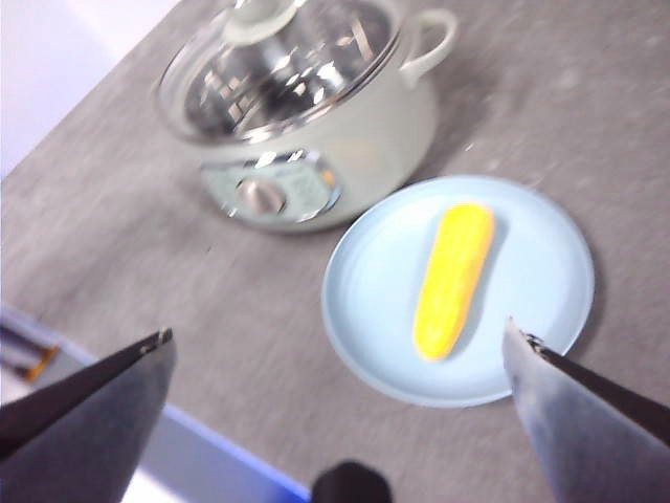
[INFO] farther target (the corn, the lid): the lid
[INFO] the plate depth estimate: 355 mm
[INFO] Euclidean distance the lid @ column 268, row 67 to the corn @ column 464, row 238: 294 mm
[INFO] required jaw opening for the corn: 37 mm
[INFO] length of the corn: 126 mm
